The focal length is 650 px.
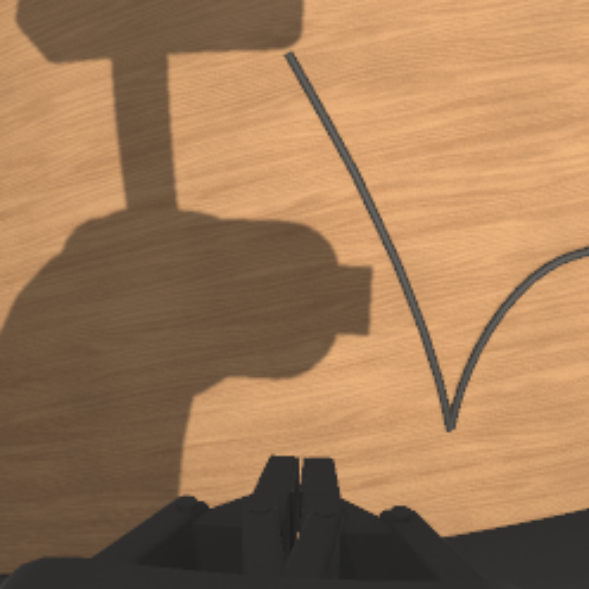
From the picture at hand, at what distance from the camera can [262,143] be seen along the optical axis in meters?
0.428

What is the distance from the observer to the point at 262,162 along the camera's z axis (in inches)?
16.98

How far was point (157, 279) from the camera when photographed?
0.463 meters

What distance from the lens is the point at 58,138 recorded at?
444mm

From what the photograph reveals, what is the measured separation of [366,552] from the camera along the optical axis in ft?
0.401

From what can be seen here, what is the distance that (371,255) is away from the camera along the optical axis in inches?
17.30

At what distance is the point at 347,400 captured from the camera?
470 millimetres

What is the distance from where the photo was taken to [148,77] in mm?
424
